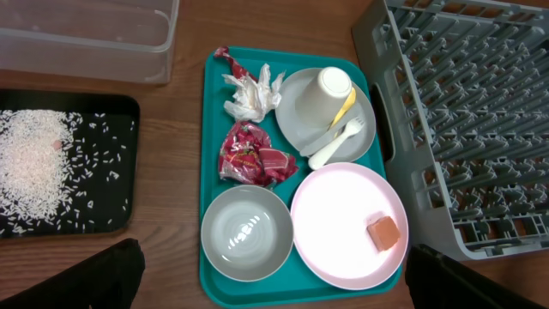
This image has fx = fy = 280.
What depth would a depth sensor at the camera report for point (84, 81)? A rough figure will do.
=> Approximately 42 centimetres.
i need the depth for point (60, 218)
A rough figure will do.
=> Approximately 35 centimetres.
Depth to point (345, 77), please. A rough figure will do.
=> Approximately 43 centimetres.
